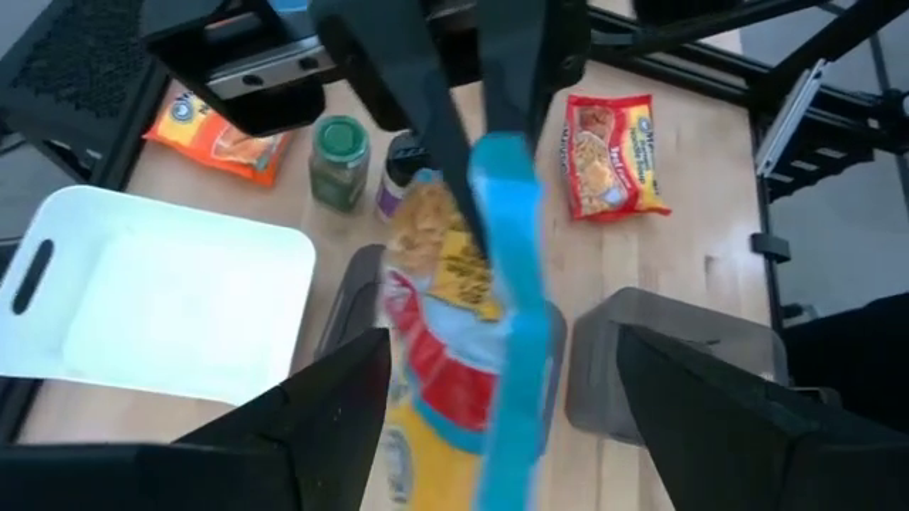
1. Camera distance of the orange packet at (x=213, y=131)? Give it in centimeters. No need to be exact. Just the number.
43
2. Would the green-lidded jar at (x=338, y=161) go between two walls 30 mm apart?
no
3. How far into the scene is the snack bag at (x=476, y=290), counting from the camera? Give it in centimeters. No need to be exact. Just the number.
12
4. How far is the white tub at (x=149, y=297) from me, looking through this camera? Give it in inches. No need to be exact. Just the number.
15
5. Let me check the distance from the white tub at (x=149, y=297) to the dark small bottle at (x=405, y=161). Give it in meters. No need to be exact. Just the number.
0.25
